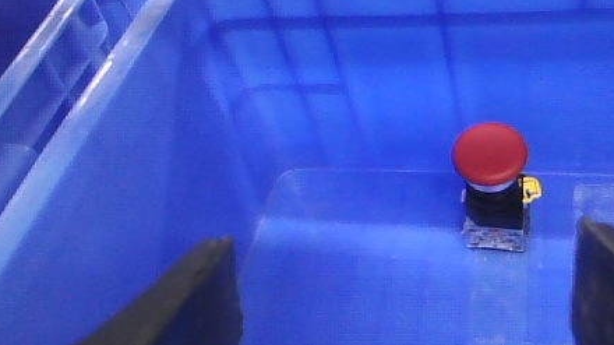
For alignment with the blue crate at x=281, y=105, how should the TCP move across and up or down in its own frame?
6.7 cm left, then 7.7 cm down
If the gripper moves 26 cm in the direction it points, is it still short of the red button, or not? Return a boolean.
false
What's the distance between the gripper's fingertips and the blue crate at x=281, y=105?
approximately 29.8 cm
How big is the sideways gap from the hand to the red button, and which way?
4.6 cm right
